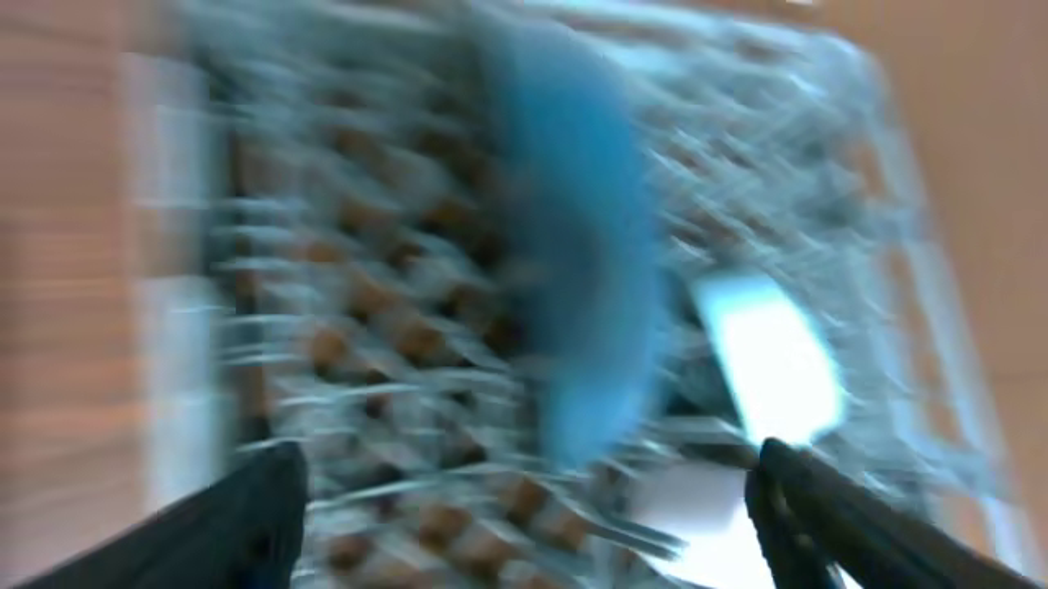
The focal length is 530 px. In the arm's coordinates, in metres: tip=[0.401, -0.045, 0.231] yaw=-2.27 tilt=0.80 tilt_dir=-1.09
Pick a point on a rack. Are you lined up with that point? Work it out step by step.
Rack: pixel (328, 328)
Spot straight below the gripper: (371, 462)
Gap right in the image: about -0.031 m
Gap up in the image: about 0.074 m
Image right, in the arm's axes = (cos(yaw), sin(yaw)) = (cos(-2.27), sin(-2.27)) = (-0.644, -0.765)
Image up, in the arm's axes = (-sin(yaw), cos(yaw)) = (0.765, -0.644)
Move = gap right * image right + gap up * image up = -0.031 * (-0.644, -0.765) + 0.074 * (0.765, -0.644) = (0.077, -0.024) m
Goal = tip + move = (0.401, -0.045) + (0.077, -0.024) = (0.478, -0.069) m
Distance to move = sqrt(0.077^2 + (-0.024)^2) = 0.081 m
Lined up (within 0.02 m)? 0.081 >= 0.02, so no
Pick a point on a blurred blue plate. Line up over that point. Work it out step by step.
Blurred blue plate: pixel (564, 246)
Spot straight below the gripper: (371, 462)
Gap right in the image: about 0.076 m
Gap up in the image: about 0.107 m
Image right, in the arm's axes = (cos(yaw), sin(yaw)) = (cos(-2.27), sin(-2.27)) = (-0.644, -0.765)
Image up, in the arm's axes = (-sin(yaw), cos(yaw)) = (0.765, -0.644)
Move = gap right * image right + gap up * image up = 0.076 * (-0.644, -0.765) + 0.107 * (0.765, -0.644) = (0.033, -0.127) m
Goal = tip + move = (0.401, -0.045) + (0.033, -0.127) = (0.434, -0.172) m
Distance to move = sqrt(0.033^2 + (-0.127)^2) = 0.131 m
Lined up already (within 0.02 m)? 0.131 >= 0.02, so no
